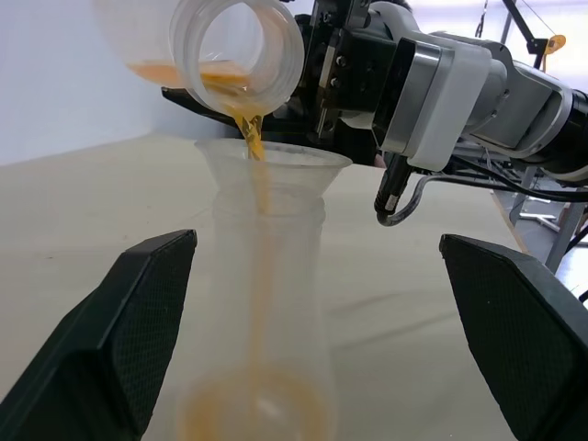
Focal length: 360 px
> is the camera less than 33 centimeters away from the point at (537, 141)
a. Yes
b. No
a.
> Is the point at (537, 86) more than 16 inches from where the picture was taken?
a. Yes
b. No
b.
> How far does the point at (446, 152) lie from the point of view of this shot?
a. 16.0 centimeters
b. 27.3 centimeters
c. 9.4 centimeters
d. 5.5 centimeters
a.
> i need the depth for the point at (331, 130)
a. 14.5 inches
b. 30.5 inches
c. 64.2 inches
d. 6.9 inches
d.
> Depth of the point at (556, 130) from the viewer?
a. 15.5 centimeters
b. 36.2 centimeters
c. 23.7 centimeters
c.
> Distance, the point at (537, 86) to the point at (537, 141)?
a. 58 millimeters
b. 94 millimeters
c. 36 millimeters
c.
